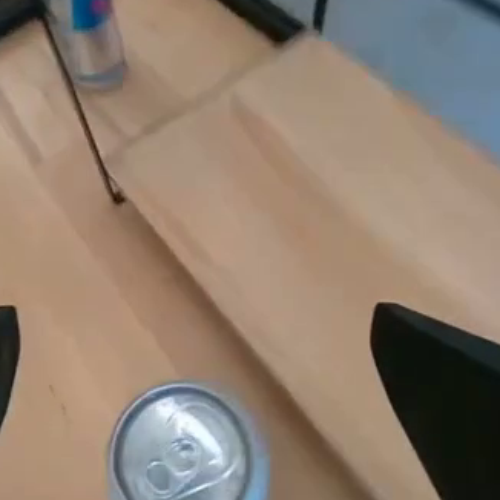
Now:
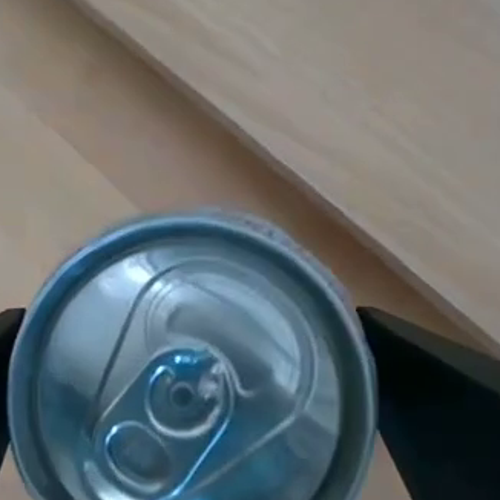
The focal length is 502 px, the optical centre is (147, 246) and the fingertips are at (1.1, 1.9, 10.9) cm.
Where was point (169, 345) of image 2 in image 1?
[180, 436]
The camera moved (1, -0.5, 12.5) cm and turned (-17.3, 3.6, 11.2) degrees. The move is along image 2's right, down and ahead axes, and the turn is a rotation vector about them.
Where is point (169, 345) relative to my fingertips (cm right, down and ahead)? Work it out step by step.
Match in image 1: (180, 436)
Lens distortion: small
Without the rotation = (180, 436) rotated by (17.3, -3.6, -11.2) degrees = (167, 270)
Disparity in y = 270 - 345 = -75 px
Pixels from centre = 270 - 246 = 24 px
Depth = (focal length · move down - pixels from centre · move ahead) / disparity = (502 · (-0.5) - 24 · 12.5) / (-75) = (-251 - 300) / (-75) = -551 / (-75) = 7.3 cm
Right of the camera = (x - centre x) · depth / focal length = (169 - 147) · 7.3 / 502 = 0.3 cm
Down from the camera = (y - centre y) · depth / focal length = (345 - 246) · 7.3 / 502 = 1.4 cm
From the fingertips = (right, down, depth) - fingertips = (0.3, 1.4, 7.3) - (1.1, 1.9, 10.9) = (-0.8, -0.5, -3.6) cm
If I closed now, would that point be between the fingertips? maybe
